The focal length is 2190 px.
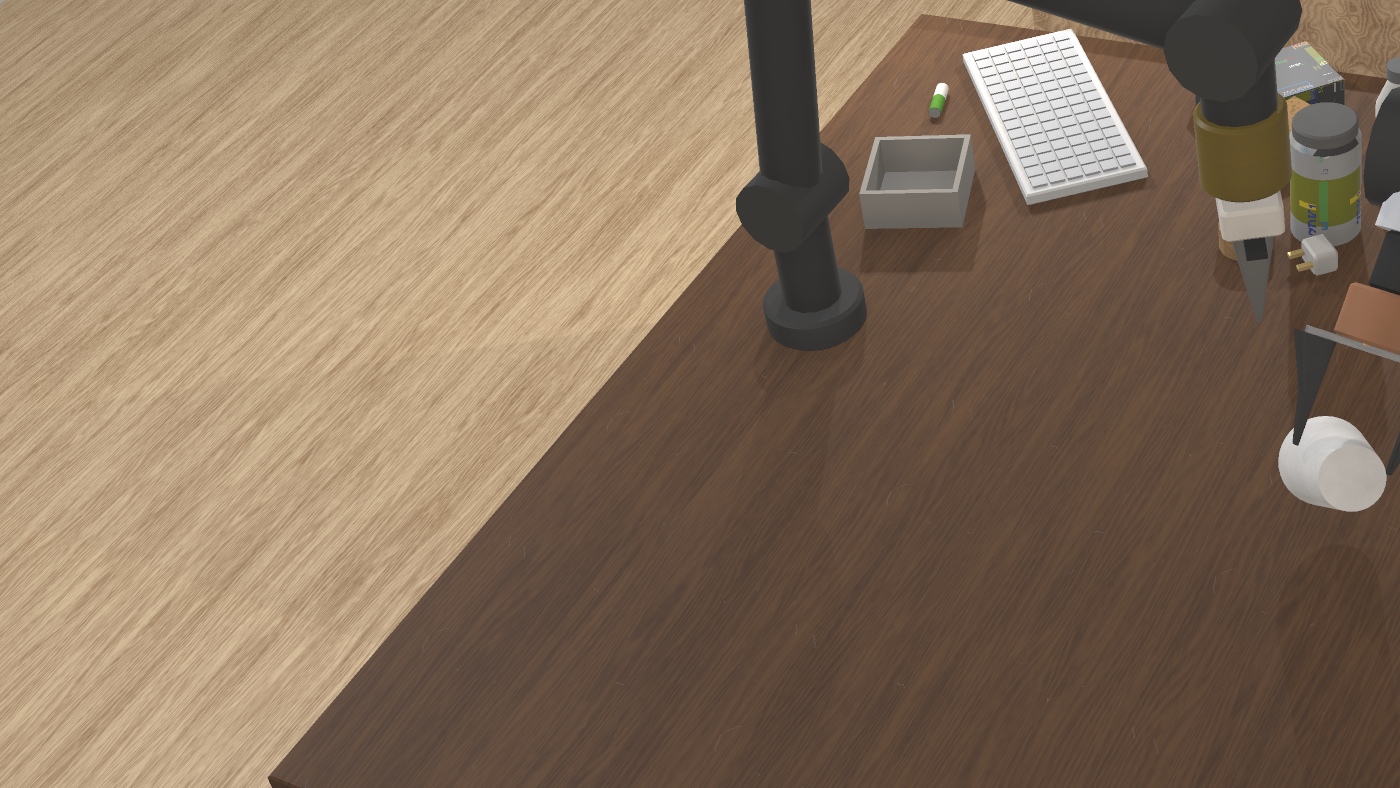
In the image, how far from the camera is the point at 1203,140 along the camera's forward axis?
1756mm

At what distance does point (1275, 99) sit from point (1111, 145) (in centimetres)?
59.8

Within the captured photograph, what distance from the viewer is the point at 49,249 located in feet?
12.486

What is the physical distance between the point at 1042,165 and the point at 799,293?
342 millimetres

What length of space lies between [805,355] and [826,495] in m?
0.209

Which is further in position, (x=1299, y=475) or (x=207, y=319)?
(x=207, y=319)

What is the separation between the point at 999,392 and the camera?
2090 millimetres

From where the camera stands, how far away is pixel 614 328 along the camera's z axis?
10.930 ft

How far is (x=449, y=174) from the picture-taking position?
12.297 feet

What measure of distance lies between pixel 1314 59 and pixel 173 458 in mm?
1792

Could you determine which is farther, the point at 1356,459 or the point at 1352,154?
the point at 1352,154

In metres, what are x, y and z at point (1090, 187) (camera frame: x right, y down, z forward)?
(0.411, -0.217, 2.301)

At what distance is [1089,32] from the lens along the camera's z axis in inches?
114.85

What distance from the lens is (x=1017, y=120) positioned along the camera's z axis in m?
2.400

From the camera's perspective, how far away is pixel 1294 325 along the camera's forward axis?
2084mm

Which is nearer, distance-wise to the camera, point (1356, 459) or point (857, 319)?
point (1356, 459)

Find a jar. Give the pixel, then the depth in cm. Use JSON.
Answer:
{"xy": [1326, 173], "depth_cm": 209.8}

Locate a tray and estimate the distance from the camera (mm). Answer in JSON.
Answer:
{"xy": [917, 182], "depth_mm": 2371}

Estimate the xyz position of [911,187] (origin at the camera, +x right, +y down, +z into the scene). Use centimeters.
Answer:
(22.9, -22.4, 236.6)
